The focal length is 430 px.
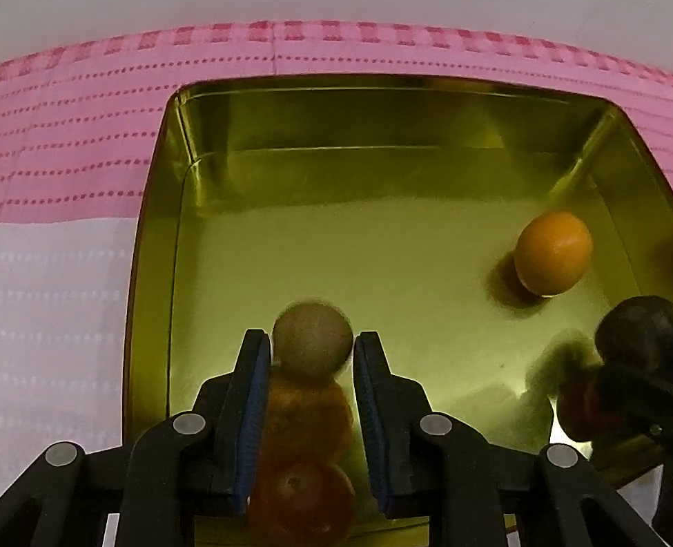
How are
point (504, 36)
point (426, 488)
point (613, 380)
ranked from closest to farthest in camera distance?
1. point (426, 488)
2. point (613, 380)
3. point (504, 36)

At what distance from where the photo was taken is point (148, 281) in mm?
130

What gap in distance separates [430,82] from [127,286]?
0.530ft

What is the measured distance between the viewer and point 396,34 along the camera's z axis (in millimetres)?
257

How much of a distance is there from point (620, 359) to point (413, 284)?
9.4 cm

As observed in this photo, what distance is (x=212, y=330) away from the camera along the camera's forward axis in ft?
0.538

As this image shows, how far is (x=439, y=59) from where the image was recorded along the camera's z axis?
0.831 feet

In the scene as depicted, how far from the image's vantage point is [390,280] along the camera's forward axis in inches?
7.17

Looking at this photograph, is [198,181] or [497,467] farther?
[198,181]

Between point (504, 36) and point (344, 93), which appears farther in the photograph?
point (504, 36)

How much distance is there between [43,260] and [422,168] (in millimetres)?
193

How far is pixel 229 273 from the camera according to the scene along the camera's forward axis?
17.6 cm

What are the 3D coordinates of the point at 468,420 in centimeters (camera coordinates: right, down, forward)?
(5.3, 5.9, 15.7)

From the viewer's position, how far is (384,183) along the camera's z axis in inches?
8.02

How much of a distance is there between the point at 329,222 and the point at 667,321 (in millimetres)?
152

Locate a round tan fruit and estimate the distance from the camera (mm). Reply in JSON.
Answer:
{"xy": [312, 340], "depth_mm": 112}

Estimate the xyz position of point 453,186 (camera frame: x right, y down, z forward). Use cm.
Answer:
(6.0, -4.3, 20.7)

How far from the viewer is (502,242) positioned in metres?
0.196
